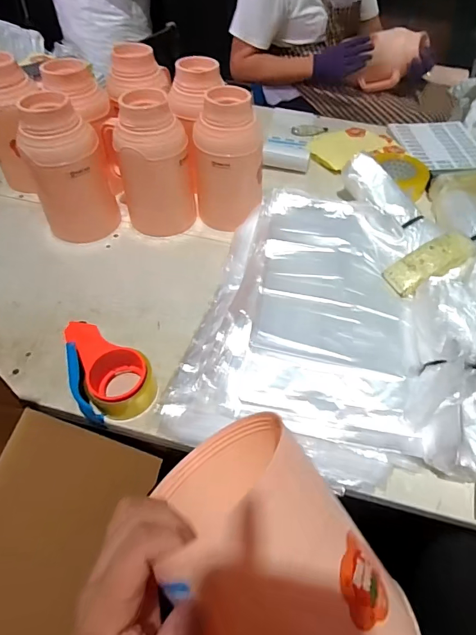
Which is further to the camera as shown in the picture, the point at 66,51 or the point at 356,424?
the point at 66,51

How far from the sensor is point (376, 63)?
114.7 centimetres

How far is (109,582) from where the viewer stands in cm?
23.2

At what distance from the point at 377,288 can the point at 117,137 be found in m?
0.511

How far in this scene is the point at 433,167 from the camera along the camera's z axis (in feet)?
3.213

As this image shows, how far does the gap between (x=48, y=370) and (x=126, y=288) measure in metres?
0.185

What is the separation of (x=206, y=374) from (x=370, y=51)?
1.064m

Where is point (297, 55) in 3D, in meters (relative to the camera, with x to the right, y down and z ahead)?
(0.188, -0.826, 1.240)

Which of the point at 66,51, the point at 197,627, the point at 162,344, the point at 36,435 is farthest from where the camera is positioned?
the point at 66,51

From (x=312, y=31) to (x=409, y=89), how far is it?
1.118 feet

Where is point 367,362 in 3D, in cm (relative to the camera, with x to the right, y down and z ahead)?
(19.0, 6.4, 58.9)

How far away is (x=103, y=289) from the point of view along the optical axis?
743 mm

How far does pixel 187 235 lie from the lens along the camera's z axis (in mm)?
830

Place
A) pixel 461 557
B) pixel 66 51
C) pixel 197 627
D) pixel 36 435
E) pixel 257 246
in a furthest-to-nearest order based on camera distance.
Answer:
pixel 66 51, pixel 257 246, pixel 36 435, pixel 461 557, pixel 197 627

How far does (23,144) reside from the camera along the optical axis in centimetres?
67.9

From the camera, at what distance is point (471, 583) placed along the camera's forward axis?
0.436m

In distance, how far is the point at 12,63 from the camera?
761 mm

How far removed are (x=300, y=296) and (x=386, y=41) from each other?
0.937 metres

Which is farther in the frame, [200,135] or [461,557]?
[200,135]

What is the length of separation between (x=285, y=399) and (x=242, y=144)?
450 millimetres

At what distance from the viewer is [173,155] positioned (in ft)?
2.364

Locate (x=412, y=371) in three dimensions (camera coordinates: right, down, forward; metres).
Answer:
(0.260, 0.080, 0.595)
